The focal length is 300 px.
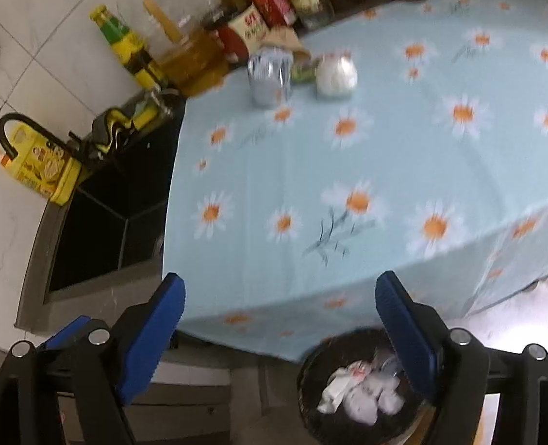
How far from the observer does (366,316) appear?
37.6 centimetres

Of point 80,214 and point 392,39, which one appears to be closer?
point 392,39

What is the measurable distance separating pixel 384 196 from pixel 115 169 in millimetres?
602

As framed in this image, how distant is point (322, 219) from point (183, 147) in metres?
0.284

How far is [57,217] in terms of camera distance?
2.049 feet

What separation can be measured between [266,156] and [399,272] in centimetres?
20.5

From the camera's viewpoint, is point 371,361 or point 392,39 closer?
point 392,39

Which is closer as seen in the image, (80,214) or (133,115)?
(133,115)

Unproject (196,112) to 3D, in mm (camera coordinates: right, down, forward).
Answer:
(-137, -192, 488)

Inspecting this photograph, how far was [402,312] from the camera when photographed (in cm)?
8.9

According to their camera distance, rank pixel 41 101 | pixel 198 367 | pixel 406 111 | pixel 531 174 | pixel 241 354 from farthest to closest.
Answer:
1. pixel 241 354
2. pixel 198 367
3. pixel 41 101
4. pixel 406 111
5. pixel 531 174

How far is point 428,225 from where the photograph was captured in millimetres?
224

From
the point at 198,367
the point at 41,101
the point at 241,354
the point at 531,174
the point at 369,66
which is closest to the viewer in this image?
the point at 531,174

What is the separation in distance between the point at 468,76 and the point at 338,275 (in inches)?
10.71

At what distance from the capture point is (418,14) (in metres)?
0.346

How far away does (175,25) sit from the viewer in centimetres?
40.7

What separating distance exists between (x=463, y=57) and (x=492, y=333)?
36.62 inches

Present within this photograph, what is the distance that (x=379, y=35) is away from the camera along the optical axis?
0.361 metres

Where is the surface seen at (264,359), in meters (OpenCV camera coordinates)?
(-0.040, 0.554, 1.111)

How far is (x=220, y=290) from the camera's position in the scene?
29.6cm

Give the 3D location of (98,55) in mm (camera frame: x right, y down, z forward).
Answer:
(-399, -367, 506)

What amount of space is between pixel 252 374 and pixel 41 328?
84.5cm

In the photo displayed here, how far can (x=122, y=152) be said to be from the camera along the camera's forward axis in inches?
23.09
